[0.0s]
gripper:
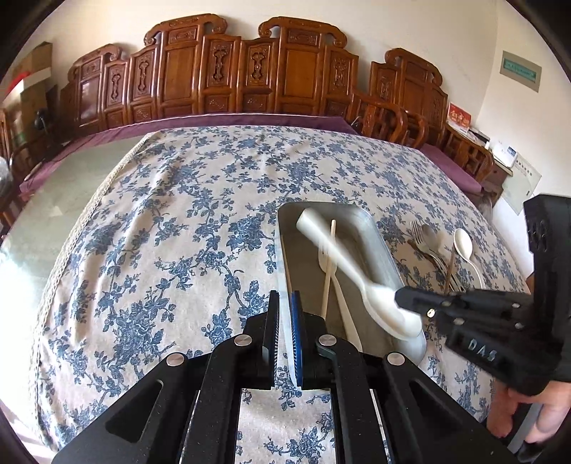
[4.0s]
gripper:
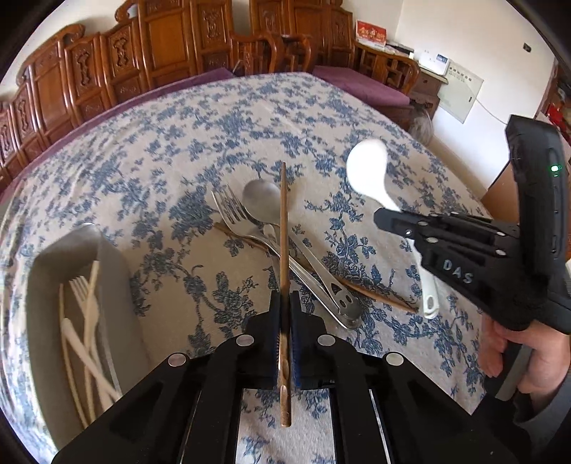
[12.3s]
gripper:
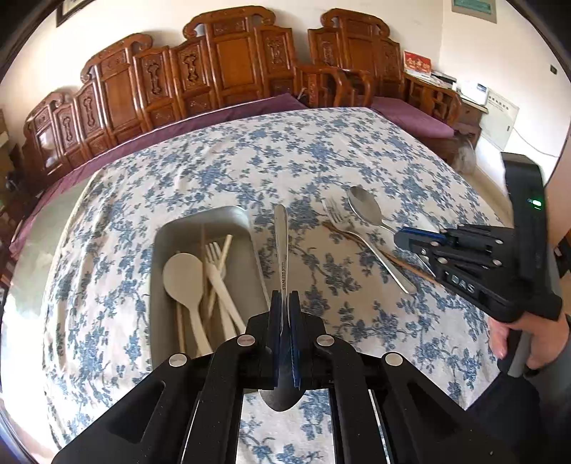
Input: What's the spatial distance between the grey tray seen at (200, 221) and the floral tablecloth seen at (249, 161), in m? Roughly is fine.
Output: Around 0.21 meters.
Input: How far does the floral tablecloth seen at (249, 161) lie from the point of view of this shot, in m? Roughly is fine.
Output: Around 0.42 meters.
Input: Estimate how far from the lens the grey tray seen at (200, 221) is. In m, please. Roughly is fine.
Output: Around 0.27 meters.
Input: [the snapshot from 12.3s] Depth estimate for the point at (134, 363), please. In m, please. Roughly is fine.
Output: Around 0.19 meters.
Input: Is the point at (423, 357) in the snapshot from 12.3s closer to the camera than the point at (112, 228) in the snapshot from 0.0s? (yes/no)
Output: Yes.
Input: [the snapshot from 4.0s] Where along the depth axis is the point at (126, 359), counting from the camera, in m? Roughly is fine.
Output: Around 0.10 meters.
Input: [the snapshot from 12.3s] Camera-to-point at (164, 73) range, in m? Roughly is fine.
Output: Around 0.81 meters.
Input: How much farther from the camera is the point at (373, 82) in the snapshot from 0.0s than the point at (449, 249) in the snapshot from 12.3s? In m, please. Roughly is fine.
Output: 0.89 meters.
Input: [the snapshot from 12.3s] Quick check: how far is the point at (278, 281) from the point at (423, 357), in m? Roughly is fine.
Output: Around 0.20 meters.
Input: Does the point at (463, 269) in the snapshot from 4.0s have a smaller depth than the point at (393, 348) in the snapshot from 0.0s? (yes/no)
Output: Yes.
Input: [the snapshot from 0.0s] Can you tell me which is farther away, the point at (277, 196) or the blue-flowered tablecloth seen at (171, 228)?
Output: The point at (277, 196).
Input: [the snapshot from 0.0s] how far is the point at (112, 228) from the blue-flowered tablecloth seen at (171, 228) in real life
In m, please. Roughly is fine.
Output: Around 0.11 meters.
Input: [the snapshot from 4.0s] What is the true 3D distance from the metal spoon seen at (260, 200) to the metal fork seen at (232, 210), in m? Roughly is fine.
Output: Around 0.03 meters.
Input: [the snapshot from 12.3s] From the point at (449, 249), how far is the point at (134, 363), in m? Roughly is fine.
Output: Around 0.36 meters.
